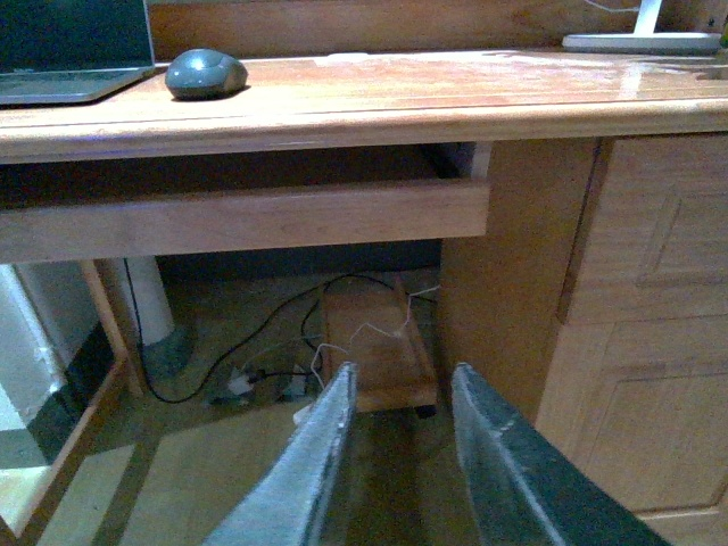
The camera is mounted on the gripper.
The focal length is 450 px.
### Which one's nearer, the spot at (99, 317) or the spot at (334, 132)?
The spot at (334, 132) is closest.

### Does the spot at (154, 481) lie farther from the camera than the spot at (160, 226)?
yes

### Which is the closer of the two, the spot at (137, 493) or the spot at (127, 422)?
The spot at (137, 493), I think.

